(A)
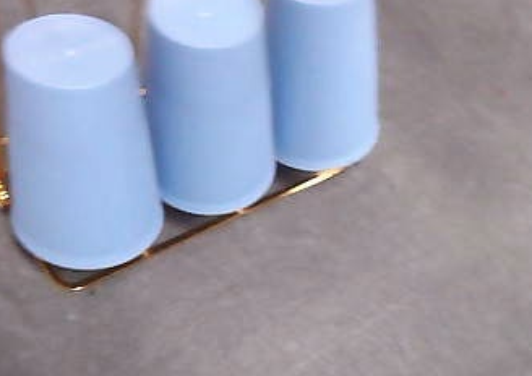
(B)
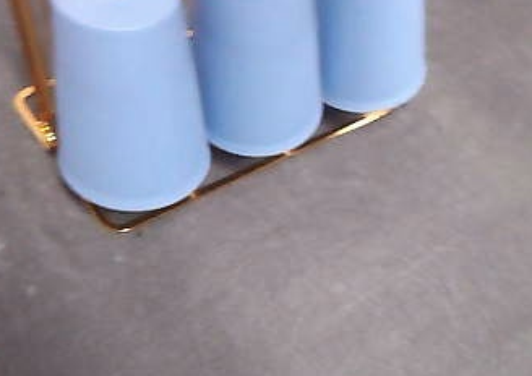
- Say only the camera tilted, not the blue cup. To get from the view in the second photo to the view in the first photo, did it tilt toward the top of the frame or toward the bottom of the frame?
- Toward the top of the frame.
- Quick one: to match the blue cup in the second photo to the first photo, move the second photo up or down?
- Down.
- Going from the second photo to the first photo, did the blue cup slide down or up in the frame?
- Down.
